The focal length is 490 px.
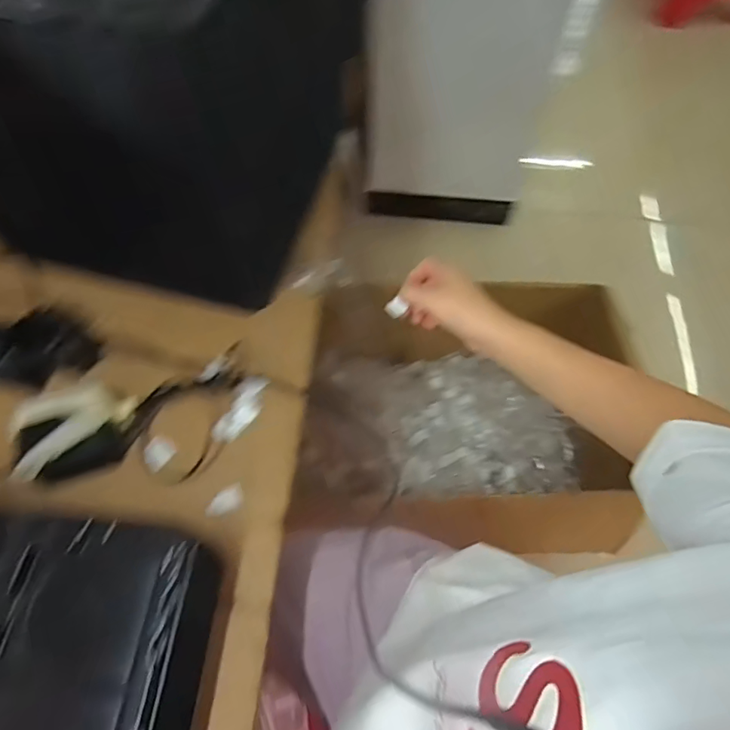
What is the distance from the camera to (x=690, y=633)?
0.20 metres

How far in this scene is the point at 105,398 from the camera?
474 mm

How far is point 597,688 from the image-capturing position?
219 millimetres

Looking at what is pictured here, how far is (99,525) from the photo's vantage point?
36.6cm

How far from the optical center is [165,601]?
0.34m

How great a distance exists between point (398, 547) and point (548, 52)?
1413 millimetres

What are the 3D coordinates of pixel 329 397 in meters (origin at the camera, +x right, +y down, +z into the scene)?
(-0.077, 0.069, 1.054)

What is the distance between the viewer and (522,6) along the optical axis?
1.28 meters

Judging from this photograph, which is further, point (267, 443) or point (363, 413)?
point (363, 413)

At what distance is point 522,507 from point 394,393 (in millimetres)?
493

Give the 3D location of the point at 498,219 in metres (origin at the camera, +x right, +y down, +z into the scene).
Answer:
(0.429, -0.466, 1.580)

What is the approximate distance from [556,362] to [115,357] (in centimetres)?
45.5

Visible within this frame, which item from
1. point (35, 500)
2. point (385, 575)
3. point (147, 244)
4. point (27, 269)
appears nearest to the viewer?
point (35, 500)

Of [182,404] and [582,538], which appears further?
[582,538]

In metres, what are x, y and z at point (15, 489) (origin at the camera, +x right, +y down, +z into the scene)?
(-0.313, 0.111, 0.441)

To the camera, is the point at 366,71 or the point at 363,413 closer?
the point at 363,413

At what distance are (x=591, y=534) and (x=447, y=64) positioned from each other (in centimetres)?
125.0

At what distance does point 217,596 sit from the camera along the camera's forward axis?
426 mm

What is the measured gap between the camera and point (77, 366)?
523 mm

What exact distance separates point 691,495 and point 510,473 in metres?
0.68

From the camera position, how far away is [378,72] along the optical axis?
4.339 ft

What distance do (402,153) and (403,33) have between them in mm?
330

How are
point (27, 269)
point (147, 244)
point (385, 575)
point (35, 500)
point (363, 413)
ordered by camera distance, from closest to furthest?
point (35, 500)
point (385, 575)
point (27, 269)
point (147, 244)
point (363, 413)
